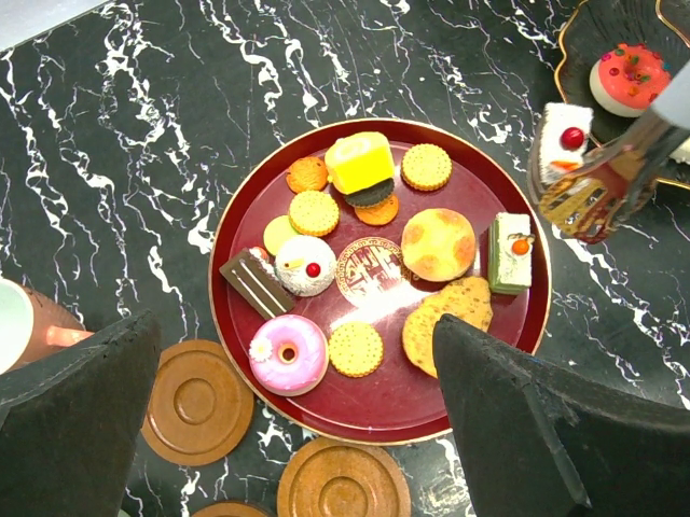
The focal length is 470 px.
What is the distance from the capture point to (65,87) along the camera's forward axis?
1.705 ft

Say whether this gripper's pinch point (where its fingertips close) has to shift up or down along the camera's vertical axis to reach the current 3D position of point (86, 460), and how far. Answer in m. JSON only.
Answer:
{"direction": "down", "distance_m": 0.024}

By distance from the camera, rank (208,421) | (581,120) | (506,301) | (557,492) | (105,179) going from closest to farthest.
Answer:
(557,492) → (581,120) → (208,421) → (506,301) → (105,179)

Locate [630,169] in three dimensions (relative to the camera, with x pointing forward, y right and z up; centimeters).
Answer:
(25.5, 14.7, 4.6)

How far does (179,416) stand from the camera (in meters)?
0.403

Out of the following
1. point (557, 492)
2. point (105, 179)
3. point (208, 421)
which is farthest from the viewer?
point (105, 179)

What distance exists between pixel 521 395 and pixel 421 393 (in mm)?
330

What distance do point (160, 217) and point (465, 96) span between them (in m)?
0.341

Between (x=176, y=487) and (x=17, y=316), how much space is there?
197 millimetres

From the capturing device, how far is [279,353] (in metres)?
0.393

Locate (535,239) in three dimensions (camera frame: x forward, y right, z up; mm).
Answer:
(426, 166, 16)

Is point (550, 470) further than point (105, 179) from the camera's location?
No

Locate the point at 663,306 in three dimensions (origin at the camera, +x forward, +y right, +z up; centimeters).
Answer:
(43.0, 27.7, -4.2)

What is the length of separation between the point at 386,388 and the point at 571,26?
395 mm

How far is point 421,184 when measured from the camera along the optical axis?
0.453 metres

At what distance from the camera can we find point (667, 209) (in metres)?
0.456

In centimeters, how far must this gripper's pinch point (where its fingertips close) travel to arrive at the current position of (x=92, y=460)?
7.0

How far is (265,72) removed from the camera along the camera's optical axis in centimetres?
51.5

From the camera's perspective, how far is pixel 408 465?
396mm

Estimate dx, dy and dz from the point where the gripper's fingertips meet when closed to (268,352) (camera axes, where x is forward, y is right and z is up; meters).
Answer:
(0.239, -0.048, -0.060)

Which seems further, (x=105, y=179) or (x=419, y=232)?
(x=105, y=179)

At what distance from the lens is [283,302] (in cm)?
42.4

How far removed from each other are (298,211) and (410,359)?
6.64 inches

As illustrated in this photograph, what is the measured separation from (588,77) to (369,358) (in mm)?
344

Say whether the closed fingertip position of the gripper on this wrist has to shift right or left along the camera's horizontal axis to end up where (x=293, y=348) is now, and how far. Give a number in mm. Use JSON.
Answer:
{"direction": "left", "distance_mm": 28}

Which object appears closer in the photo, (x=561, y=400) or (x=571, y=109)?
(x=561, y=400)

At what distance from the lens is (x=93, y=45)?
21.10 inches
